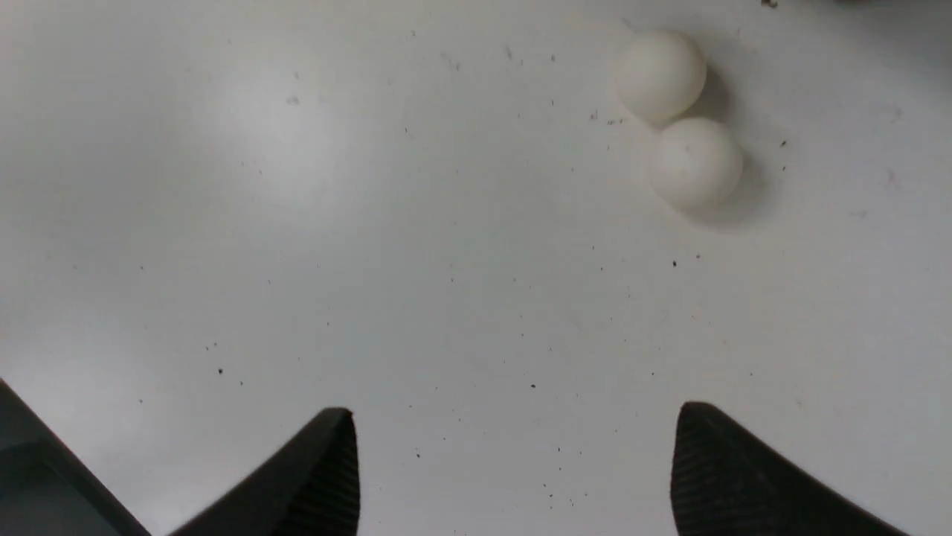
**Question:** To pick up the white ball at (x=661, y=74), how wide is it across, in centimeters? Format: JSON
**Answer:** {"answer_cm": 3.8}

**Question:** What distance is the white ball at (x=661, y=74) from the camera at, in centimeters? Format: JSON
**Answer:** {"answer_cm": 29.2}

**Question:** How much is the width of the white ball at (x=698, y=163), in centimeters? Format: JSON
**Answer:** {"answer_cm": 3.7}

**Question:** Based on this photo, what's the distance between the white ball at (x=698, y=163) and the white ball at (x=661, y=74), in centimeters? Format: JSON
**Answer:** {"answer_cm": 4.2}

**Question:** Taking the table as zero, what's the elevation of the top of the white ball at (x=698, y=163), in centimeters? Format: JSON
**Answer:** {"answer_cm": 3.7}

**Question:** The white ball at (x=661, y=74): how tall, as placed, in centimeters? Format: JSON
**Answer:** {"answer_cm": 3.7}

